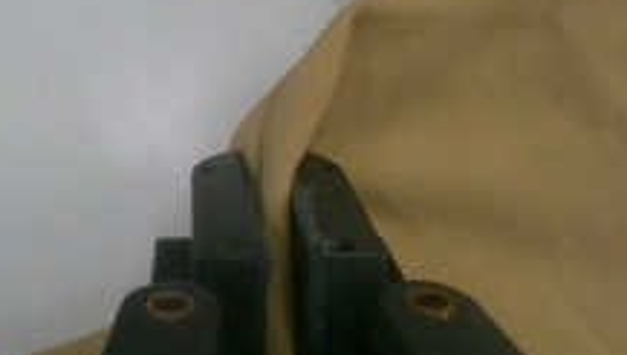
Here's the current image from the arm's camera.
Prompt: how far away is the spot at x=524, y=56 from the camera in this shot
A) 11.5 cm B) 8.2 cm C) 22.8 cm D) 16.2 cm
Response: A)

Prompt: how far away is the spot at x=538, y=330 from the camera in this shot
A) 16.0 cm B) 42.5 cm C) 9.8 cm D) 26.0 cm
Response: C)

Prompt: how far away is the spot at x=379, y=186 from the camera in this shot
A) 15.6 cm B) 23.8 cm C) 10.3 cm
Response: C)

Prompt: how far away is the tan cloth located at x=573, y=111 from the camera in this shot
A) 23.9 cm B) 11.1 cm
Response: B)

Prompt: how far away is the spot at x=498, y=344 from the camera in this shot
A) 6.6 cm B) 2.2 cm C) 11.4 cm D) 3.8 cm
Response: A)

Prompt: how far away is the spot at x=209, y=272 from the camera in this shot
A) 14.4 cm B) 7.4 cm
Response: B)

